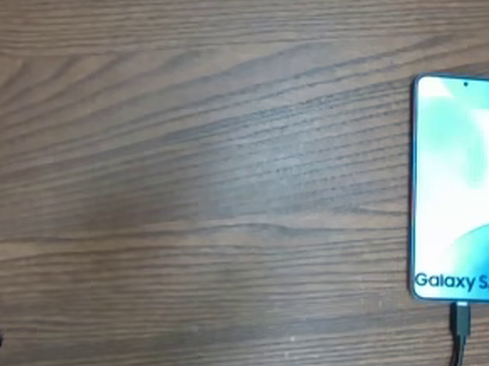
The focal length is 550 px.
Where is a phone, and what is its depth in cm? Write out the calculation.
Pixel: (462, 237)
Edges: (463, 76), (463, 299)
Size in the image = 299 − 76 = 223 px
Actual size ≈ 15.7 cm
Distance from the camera = focal length × actual size / size in the image = 550 × 15.7 / 223 = 38.7 cm
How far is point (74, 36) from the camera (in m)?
0.381
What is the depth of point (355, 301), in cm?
37.5
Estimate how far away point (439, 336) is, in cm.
37.7
